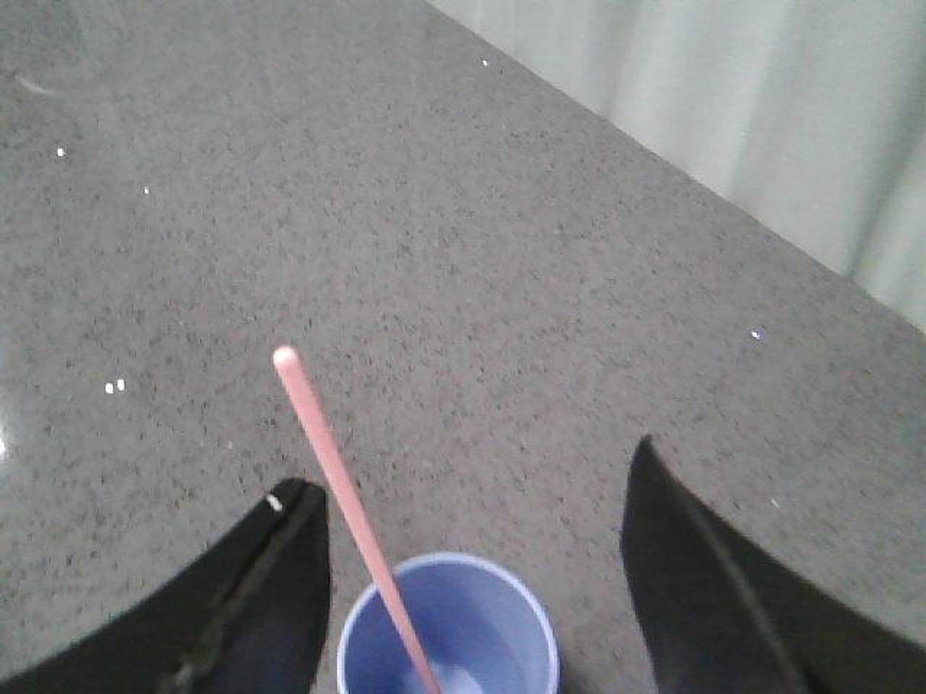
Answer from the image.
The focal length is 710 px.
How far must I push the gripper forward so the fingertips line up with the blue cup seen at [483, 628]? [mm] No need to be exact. around 138 millimetres
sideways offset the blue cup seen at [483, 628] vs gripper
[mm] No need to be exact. right 7 millimetres
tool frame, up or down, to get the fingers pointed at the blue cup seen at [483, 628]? down
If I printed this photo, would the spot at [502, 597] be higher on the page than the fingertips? no
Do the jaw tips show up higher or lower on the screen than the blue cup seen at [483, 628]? higher
